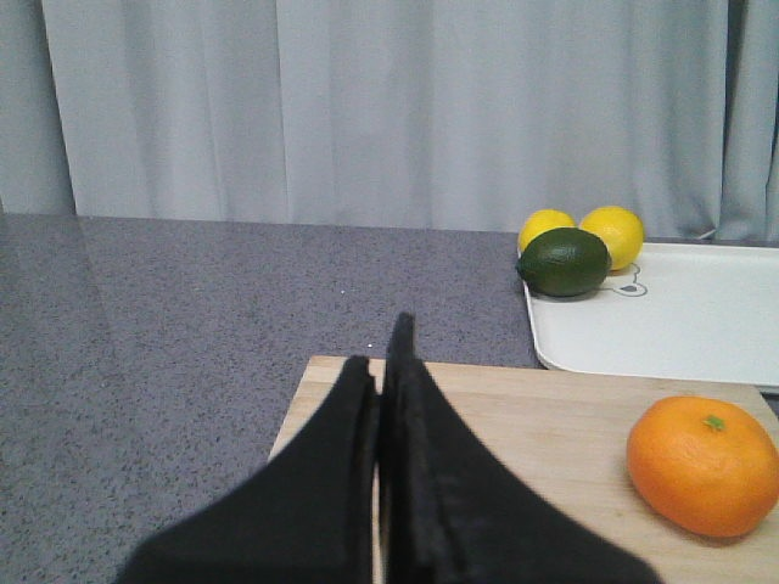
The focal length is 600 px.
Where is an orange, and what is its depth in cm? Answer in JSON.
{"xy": [701, 456], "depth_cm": 30.5}
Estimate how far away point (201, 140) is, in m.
0.748
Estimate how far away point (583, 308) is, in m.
0.571
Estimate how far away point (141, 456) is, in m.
0.397
